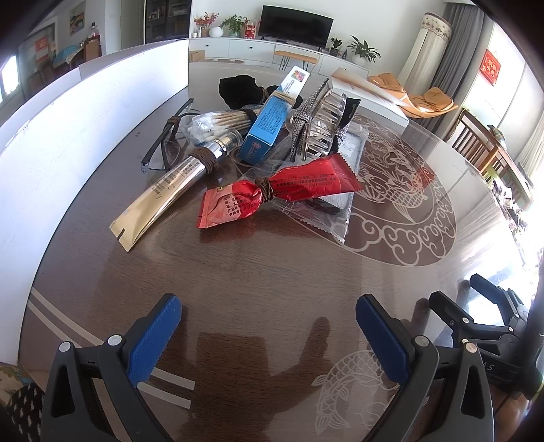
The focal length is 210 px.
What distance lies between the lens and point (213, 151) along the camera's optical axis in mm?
167

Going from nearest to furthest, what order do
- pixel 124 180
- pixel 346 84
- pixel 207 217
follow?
1. pixel 207 217
2. pixel 124 180
3. pixel 346 84

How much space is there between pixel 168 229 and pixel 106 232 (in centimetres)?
5.8

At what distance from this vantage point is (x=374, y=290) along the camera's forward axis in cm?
14.7

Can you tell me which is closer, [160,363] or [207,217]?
[160,363]

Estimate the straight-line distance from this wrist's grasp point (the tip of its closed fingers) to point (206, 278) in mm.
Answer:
40

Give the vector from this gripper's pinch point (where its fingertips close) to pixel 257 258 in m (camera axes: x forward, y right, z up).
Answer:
(0.016, -0.006, 0.019)

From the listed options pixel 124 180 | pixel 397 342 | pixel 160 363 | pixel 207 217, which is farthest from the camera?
pixel 124 180

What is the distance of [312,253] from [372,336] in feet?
0.262

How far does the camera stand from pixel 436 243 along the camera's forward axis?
0.189 m

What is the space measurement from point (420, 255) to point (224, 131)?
234 millimetres

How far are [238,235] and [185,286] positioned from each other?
0.176ft

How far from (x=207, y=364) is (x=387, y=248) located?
174 mm

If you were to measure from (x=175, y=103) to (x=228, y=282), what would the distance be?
29.4 centimetres

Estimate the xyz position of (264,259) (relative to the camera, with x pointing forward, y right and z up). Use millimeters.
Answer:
(147, -1, -16)

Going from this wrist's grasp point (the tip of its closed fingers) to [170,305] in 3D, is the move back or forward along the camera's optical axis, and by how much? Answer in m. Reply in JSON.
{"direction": "back", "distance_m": 0.031}

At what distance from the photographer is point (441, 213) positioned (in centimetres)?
22.4

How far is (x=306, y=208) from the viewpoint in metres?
0.166

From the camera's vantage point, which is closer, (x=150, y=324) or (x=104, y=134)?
(x=150, y=324)

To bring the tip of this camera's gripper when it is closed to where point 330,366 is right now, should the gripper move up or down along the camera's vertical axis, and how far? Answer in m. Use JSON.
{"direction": "down", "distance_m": 0.050}

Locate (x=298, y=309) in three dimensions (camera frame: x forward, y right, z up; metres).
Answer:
(0.132, 0.022, -0.048)

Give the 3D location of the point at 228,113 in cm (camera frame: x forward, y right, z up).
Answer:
(18.8, -3.9, 12.8)

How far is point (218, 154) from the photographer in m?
0.170

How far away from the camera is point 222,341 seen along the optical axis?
11.4 centimetres

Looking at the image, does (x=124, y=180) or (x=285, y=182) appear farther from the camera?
(x=124, y=180)

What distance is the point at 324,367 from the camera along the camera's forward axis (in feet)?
0.370

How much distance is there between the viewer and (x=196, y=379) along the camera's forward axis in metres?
0.098
